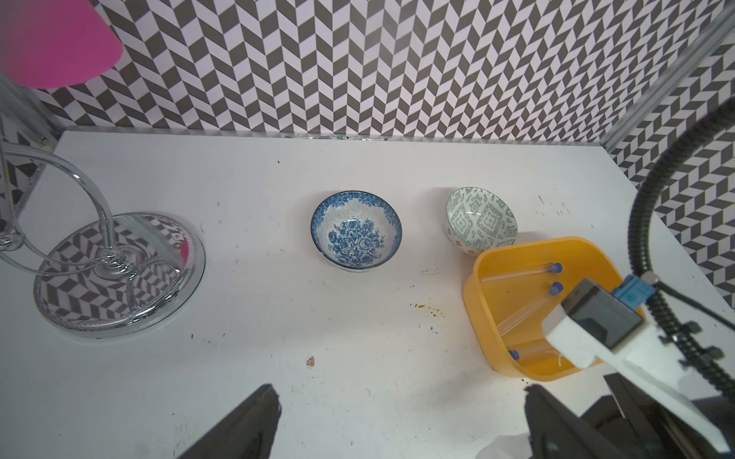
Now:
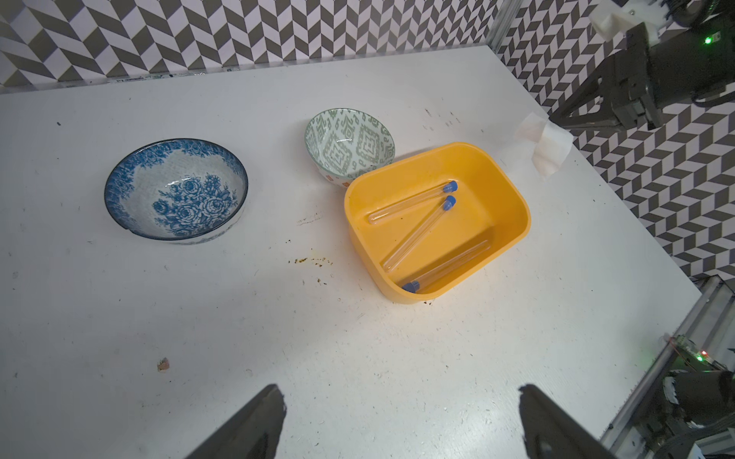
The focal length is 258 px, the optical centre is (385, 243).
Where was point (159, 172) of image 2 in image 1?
[338, 211]
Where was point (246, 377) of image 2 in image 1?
[368, 392]
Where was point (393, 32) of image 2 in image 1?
[517, 126]
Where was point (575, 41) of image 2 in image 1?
[705, 161]
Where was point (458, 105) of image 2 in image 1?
[570, 198]
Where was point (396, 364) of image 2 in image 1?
[490, 430]
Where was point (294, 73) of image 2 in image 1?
[435, 149]
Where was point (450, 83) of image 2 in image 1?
[564, 176]
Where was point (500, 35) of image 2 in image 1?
[617, 139]
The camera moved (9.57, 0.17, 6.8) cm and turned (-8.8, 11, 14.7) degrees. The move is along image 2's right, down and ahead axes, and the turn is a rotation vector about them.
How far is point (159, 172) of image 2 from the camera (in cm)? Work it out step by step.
Same point in image 1: (338, 211)
Lens distortion: small
With the camera's turn undone = (338, 211) rotated by (8.8, -11, -14.7) degrees = (270, 188)
Disparity in x = 270 − 159 = 111 px
Pixels from centre = 270 − 385 = -115 px
Depth = (focal length × move right − pixels from centre × move ahead) / disparity = (258 × 9.57 − (-115) × 6.8) / 111 = (2469.06 − (-782)) / 111 = 3251.06 / 111 = 29.3 cm
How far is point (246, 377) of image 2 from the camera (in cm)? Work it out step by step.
Same point in image 1: (368, 392)
Lens distortion: small, but non-square pixels can throw off triangulation
Depth ≈ 25.9 cm
